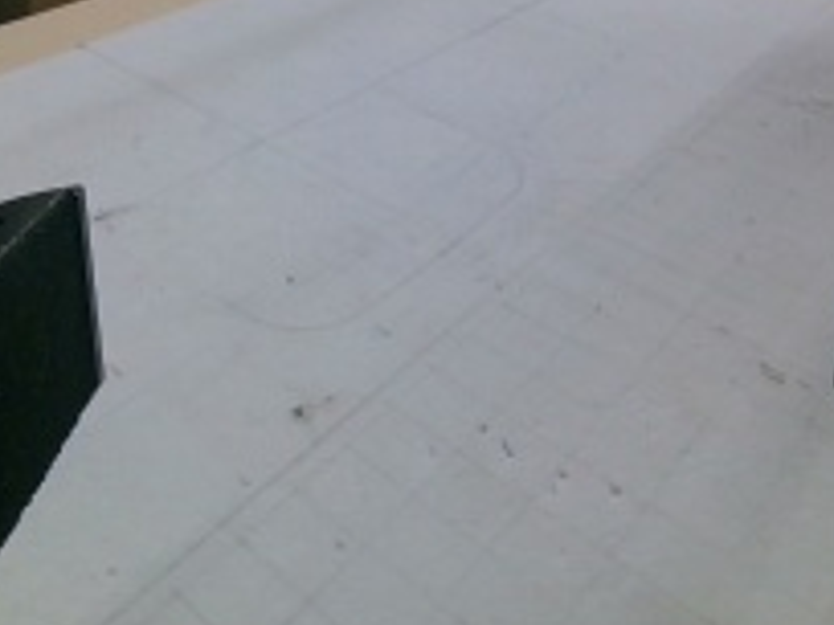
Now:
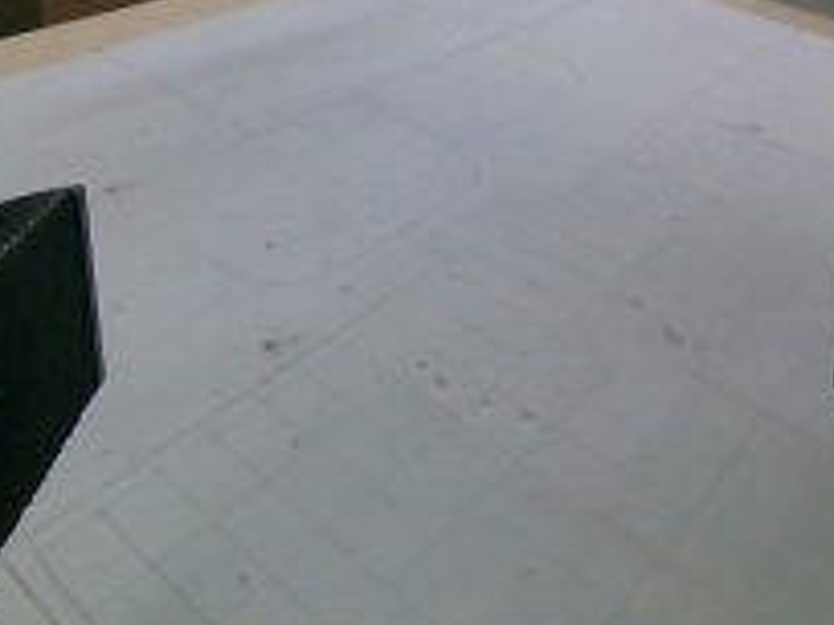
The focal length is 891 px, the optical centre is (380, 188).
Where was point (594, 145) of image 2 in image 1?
[648, 133]
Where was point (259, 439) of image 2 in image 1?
[296, 541]
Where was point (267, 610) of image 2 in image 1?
out of view
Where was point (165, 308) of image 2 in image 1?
[172, 368]
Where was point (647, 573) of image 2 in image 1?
out of view
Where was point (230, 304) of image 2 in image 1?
[249, 358]
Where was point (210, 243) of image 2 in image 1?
[221, 279]
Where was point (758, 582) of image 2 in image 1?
out of view
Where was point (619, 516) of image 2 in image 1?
out of view
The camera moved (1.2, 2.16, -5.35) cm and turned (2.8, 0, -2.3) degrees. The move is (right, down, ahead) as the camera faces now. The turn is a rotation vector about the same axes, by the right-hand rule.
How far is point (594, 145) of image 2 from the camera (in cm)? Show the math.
Match in image 1: (648, 133)
Lens distortion: small
Corrected for the turn = (648, 133) rotated by (-2.8, 0, 2.3) degrees = (649, 187)
Shift in x = 649 − 594 = 55 px
Pixels from centre = 649 − 380 = 269 px
Depth = (focal length × move right − pixels from centre × move ahead) ÷ shift = (891 × 1.2 − 269 × (-5.35)) ÷ 55 = (1069.2 − (-1439.15)) ÷ 55 = 2508.35 ÷ 55 = 45.6 cm
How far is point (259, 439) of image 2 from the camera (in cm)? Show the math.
Match in image 1: (296, 541)
Lens distortion: small
Corrected for the turn = (296, 541) rotated by (-2.8, 0, 2.3) degrees = (279, 589)
Shift in y = 589 − 439 = 150 px
Pixels from centre = 589 − 188 = 401 px
Depth = (focal length × move down − pixels from centre × move ahead) ÷ shift = (891 × 2.16 − 401 × (-5.35)) ÷ 150 = (1924.56 − (-2145.35)) ÷ 150 = 4069.91 ÷ 150 = 27.1 cm
